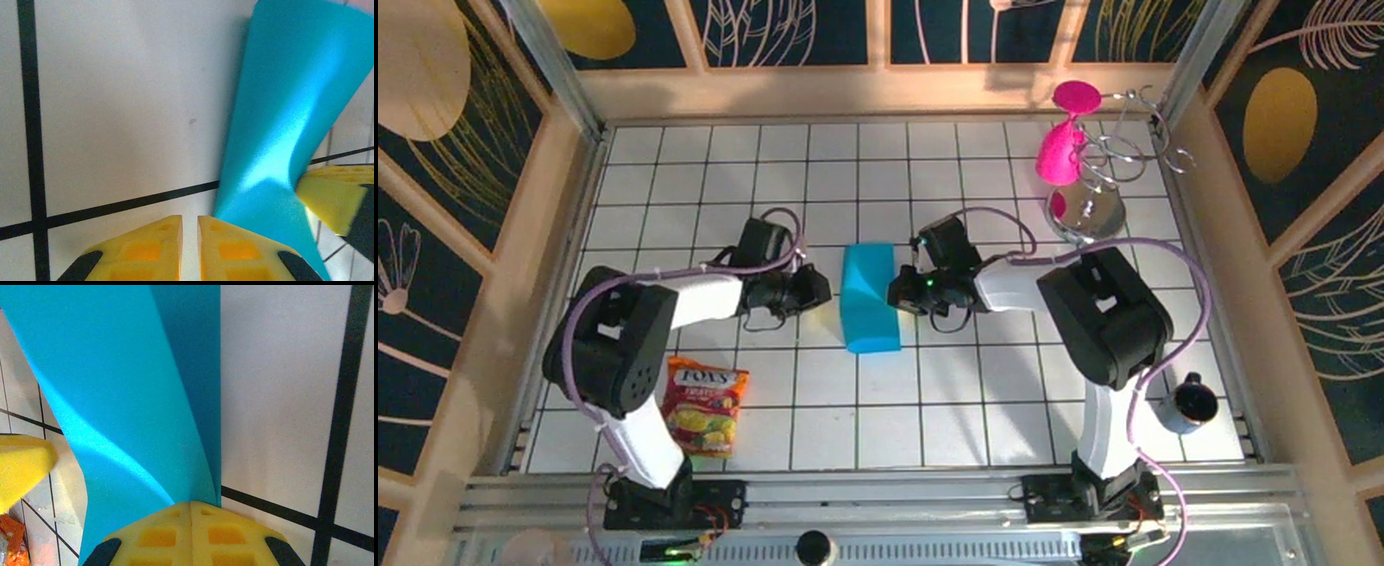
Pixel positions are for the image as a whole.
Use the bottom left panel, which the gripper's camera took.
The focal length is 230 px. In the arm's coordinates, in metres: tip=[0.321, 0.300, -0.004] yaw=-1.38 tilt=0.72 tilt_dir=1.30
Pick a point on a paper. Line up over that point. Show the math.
Paper: pixel (129, 372)
Where the gripper would land: (191, 513)
Error right in the image ≈ -0.014 m
Error up in the image ≈ 0.055 m
Image right, in the arm's axes = (cos(yaw), sin(yaw)) = (cos(-1.38), sin(-1.38)) = (0.190, -0.982)
Image up, in the arm's axes = (-sin(yaw), cos(yaw)) = (0.982, 0.190)
Move = error right × image right + error up × image up = -0.014 × (0.190, -0.982) + 0.055 × (0.982, 0.190) = (0.051, 0.024) m
Goal = tip + move = (0.321, 0.300) + (0.051, 0.024) = (0.372, 0.324) m
Length of the move = √(0.051² + 0.024²) = 0.056 m
Lined up already (within 0.02 m)? 0.056 ≥ 0.02, so no
